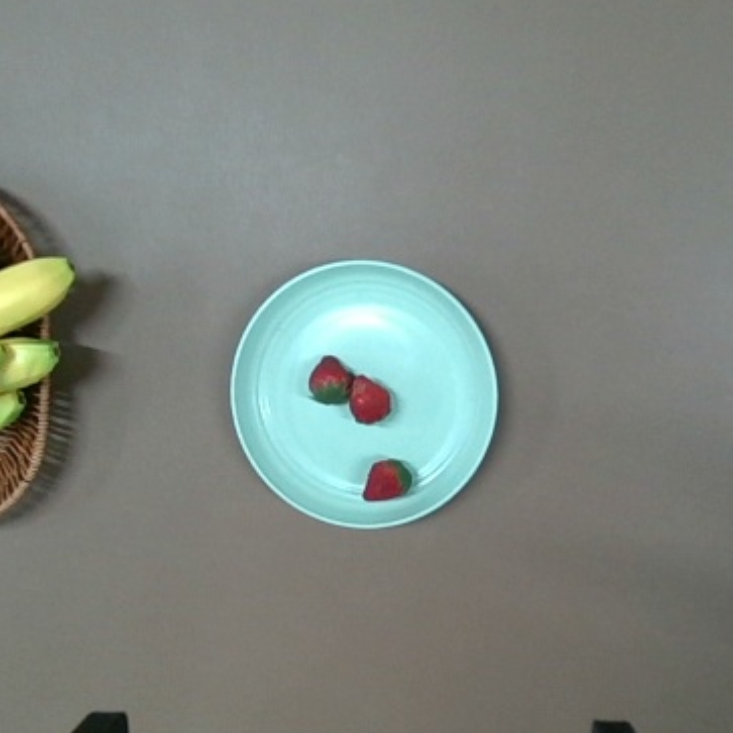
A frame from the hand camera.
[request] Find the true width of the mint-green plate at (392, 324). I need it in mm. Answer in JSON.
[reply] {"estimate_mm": 199}
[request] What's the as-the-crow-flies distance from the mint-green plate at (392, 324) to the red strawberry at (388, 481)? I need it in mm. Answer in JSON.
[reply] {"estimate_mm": 118}
